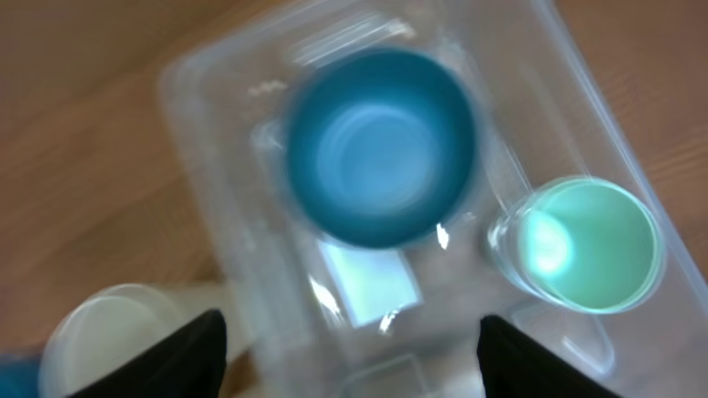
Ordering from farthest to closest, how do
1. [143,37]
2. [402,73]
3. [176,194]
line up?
[143,37] → [176,194] → [402,73]

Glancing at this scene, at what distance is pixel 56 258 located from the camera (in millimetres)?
427

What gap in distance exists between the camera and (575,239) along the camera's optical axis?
0.274 metres

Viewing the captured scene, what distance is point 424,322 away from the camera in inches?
14.08

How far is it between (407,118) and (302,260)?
0.181m

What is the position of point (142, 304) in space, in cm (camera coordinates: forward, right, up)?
(23.8, -14.2, -7.0)

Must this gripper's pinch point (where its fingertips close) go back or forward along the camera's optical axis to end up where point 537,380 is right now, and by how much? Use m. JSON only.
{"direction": "back", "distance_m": 0.029}

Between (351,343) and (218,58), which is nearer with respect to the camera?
(351,343)

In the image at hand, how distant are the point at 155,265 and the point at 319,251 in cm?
19.3

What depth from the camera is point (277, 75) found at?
0.414 metres

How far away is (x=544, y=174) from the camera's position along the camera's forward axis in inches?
14.19

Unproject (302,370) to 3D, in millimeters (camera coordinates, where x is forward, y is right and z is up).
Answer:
(369, -55, -176)

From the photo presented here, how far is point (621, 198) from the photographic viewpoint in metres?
0.218

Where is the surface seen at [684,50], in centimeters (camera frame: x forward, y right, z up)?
(35.6, 32.8, 15.0)

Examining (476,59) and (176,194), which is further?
(176,194)

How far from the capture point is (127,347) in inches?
9.82

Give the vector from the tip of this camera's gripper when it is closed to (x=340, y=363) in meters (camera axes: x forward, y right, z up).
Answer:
(0.269, -0.015, -0.132)

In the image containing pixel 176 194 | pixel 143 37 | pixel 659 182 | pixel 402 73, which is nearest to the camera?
pixel 402 73

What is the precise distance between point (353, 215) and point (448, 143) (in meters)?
0.110

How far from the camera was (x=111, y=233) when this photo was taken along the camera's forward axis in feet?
1.380

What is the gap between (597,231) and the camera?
0.246m

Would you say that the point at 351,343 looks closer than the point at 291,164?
No

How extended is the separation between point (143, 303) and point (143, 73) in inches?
12.90

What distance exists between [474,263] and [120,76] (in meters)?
0.475

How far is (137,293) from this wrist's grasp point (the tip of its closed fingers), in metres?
0.208

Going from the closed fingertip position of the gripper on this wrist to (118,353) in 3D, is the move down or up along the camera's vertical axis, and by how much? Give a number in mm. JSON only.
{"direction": "down", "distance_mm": 73}

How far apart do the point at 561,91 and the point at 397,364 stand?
1.066 ft
